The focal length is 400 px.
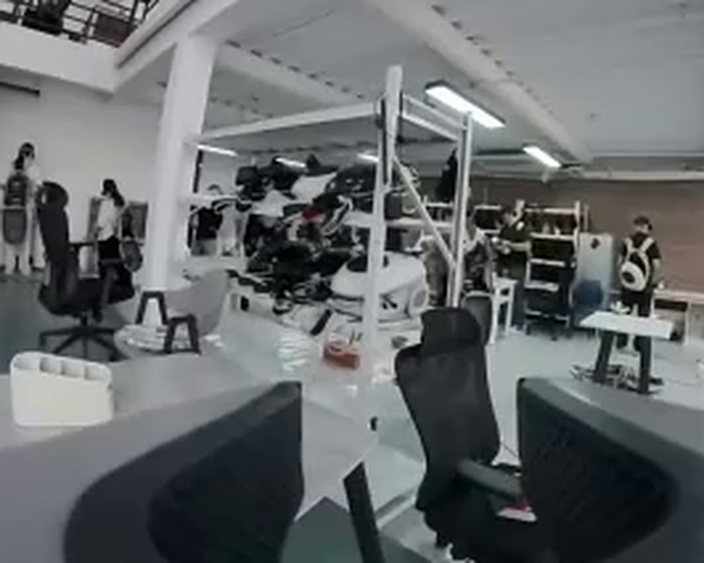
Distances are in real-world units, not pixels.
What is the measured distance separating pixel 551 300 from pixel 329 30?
15.482 ft

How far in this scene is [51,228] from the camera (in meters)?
2.397

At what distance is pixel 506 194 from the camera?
547.9cm

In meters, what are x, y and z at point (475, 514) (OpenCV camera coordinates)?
(0.366, 0.767, 1.210)

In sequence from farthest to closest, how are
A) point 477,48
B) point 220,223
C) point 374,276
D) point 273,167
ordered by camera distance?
1. point 220,223
2. point 477,48
3. point 273,167
4. point 374,276

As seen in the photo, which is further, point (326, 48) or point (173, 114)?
point (326, 48)

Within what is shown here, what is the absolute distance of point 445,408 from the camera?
59.38 inches

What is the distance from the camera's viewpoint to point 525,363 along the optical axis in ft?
13.888

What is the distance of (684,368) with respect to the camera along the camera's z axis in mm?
3772

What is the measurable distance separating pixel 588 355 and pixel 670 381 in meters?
1.072

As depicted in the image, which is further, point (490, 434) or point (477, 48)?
point (477, 48)

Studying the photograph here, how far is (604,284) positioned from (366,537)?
569.0cm

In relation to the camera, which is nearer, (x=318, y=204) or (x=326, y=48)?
(x=318, y=204)

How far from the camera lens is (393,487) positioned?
1963 mm

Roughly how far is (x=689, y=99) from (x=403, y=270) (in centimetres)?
354.8

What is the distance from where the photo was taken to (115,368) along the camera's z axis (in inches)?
37.77

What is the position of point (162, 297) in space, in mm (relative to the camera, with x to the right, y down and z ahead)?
(-1058, 114, 2223)

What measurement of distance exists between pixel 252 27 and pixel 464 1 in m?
1.832

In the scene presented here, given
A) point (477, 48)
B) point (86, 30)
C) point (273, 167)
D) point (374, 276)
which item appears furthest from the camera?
point (86, 30)

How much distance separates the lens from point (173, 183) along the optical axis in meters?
2.828

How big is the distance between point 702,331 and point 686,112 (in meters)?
3.298

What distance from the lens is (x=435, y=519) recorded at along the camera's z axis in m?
1.373

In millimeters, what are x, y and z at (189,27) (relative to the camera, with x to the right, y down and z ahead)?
(-1314, -1851, 2589)
